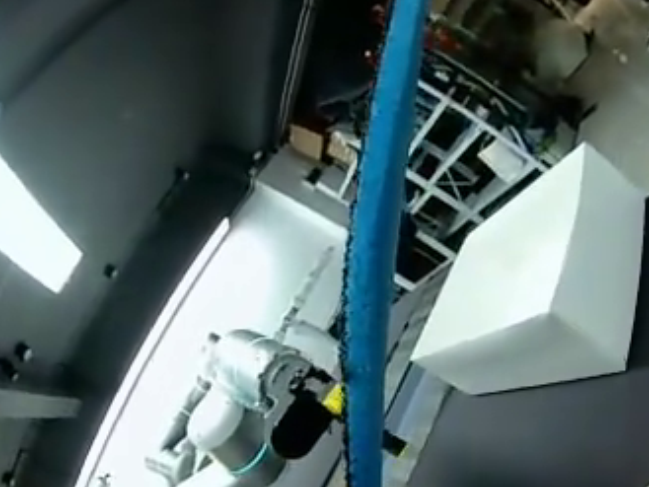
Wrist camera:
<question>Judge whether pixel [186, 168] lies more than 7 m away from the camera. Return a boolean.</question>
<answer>False</answer>
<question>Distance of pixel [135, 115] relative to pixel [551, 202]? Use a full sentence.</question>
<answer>The segment joining pixel [551, 202] and pixel [135, 115] has a length of 3.75 m.</answer>
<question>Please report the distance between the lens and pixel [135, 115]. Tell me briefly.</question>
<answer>Looking through the camera, pixel [135, 115] is about 3.43 m away.</answer>
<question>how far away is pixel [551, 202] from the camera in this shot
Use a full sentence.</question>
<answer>Relative to the camera, pixel [551, 202] sits at a depth of 0.52 m.</answer>
